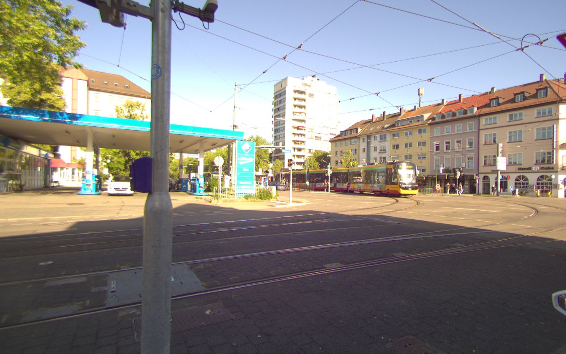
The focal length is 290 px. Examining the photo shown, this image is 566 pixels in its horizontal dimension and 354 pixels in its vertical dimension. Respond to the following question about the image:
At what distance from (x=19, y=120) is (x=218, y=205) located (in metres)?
14.8

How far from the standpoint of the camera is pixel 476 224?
9372 millimetres

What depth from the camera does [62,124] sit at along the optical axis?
779 inches

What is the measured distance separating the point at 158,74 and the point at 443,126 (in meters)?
68.8

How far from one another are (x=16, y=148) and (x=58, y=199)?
583 inches

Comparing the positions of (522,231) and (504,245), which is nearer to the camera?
(504,245)

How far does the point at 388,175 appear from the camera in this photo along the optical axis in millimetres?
29034

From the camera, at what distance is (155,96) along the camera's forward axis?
5.14 ft

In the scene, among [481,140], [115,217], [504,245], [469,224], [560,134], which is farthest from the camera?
[481,140]

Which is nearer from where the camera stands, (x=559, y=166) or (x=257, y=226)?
(x=257, y=226)

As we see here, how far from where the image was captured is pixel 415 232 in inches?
307

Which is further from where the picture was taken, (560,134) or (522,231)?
(560,134)

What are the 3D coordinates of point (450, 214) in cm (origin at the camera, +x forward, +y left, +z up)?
(1215, -691, -142)

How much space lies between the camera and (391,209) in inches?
568

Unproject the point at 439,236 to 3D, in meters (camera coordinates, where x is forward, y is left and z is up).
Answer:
(7.29, -3.88, -1.38)

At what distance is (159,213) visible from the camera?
12199 mm

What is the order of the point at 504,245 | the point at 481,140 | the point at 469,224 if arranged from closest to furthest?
the point at 504,245
the point at 469,224
the point at 481,140

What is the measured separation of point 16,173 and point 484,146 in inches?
2584

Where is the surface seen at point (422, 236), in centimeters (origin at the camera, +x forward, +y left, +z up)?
(729, -345, -138)

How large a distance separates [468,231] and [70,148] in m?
57.4

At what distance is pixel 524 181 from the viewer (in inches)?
1899

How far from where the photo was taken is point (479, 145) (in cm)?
5461

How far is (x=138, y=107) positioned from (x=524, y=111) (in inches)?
2606
